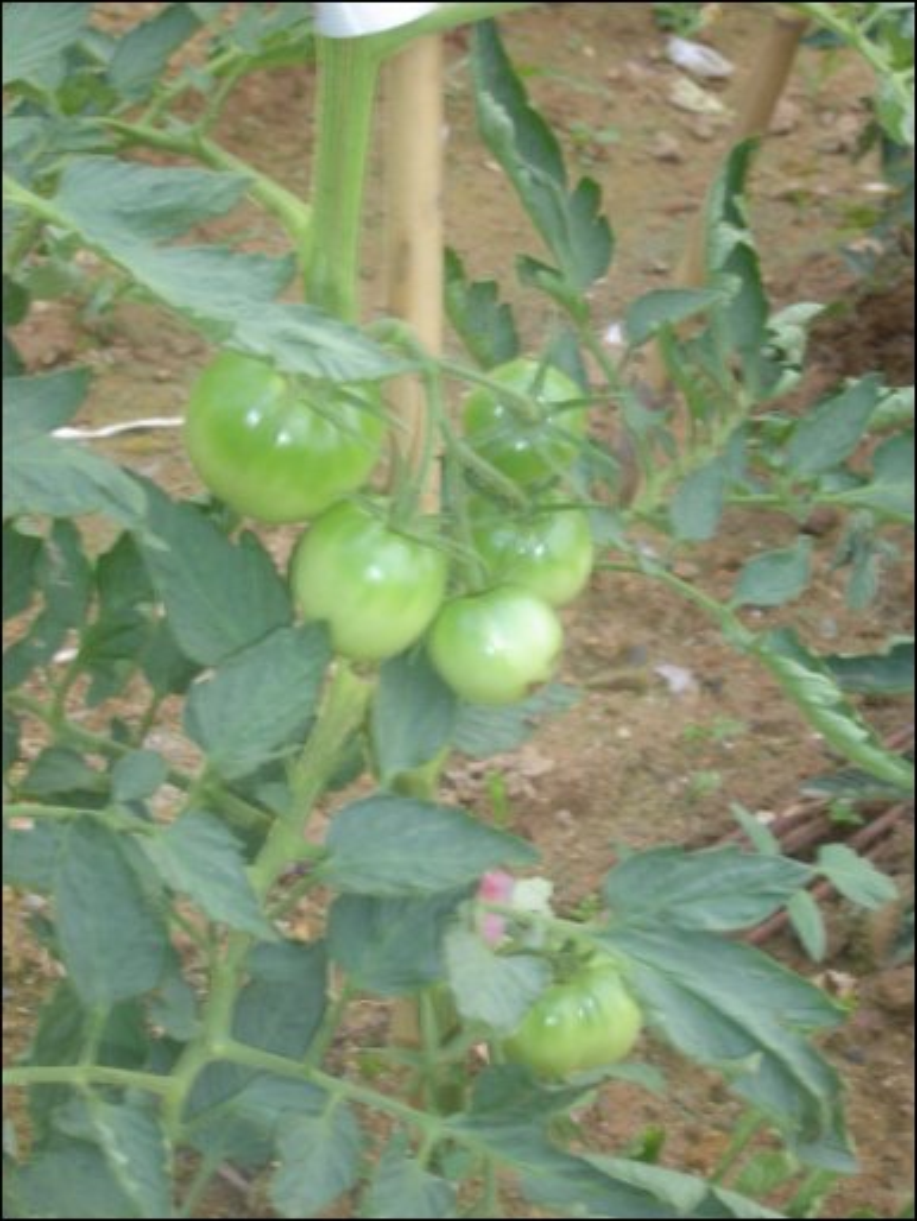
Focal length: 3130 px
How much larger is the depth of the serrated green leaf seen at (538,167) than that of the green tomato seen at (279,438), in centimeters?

16.1 centimeters.

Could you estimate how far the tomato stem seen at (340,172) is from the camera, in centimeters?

108.0 centimeters.

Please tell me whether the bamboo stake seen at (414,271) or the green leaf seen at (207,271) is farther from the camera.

The bamboo stake.

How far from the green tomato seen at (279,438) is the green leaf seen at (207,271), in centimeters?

11.3 centimeters.

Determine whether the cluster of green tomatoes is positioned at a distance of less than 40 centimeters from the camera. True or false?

False.

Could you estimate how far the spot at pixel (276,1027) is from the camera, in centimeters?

117.4 centimeters.

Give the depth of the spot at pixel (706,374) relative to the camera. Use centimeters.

122.7 centimeters.

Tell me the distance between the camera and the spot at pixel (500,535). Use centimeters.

110.1 centimeters.

